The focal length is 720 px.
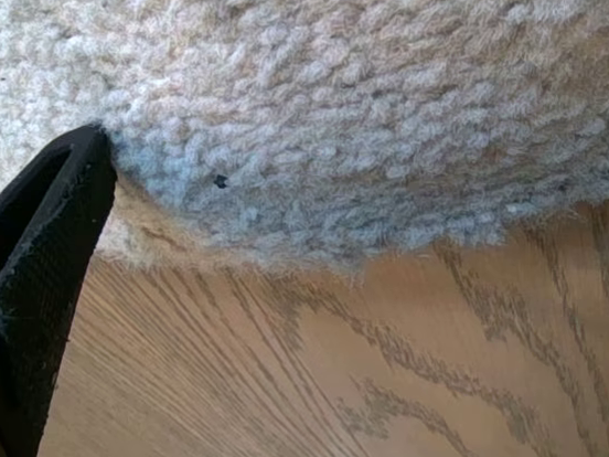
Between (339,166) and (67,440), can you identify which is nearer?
(339,166)

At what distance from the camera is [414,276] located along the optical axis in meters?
0.169

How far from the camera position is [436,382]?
21.5 centimetres

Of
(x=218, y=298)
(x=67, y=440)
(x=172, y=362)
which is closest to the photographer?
(x=218, y=298)

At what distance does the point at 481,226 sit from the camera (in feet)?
0.458

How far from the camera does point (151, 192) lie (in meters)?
0.148

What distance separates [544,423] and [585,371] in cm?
4.0

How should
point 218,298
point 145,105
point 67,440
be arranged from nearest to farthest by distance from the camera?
point 145,105 → point 218,298 → point 67,440

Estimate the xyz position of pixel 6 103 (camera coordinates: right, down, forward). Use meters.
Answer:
(-0.057, -0.024, 0.137)

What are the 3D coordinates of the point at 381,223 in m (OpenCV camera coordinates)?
(0.016, -0.001, 0.146)

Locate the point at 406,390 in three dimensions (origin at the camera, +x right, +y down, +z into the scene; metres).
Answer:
(0.032, 0.050, 0.224)

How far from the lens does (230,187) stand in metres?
0.142

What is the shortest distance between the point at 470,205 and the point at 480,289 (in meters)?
0.039

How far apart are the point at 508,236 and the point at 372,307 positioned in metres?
0.050

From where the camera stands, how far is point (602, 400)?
19.7 cm

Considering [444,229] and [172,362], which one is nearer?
[444,229]

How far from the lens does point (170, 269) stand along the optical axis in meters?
0.198

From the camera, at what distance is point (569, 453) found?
0.233m

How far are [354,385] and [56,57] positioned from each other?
0.483ft

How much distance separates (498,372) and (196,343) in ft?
0.311

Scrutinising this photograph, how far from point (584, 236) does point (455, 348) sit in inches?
2.51

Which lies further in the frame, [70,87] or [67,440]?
[67,440]

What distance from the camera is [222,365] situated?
24.5 centimetres
